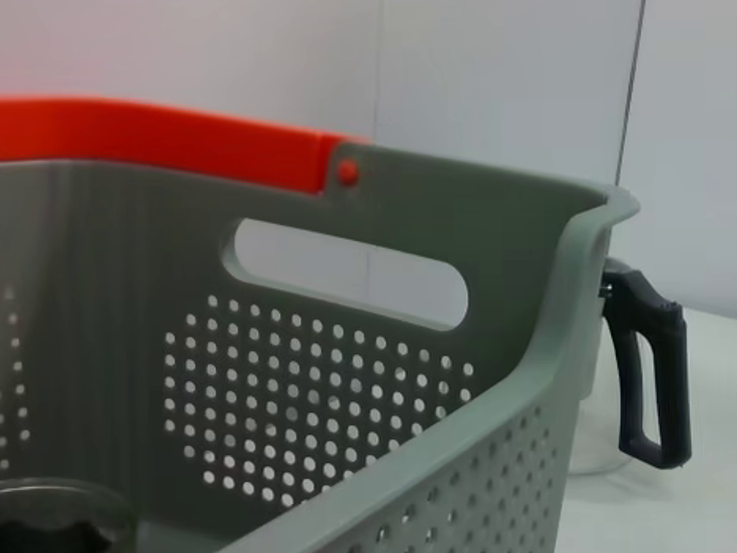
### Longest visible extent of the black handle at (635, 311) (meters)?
Roughly 0.106 m.

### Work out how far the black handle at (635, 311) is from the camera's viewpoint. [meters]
Roughly 0.503 m from the viewpoint.

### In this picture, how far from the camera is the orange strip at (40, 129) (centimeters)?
It's 37.6 cm away.

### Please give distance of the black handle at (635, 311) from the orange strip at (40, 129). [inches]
Just about 11.3 in.

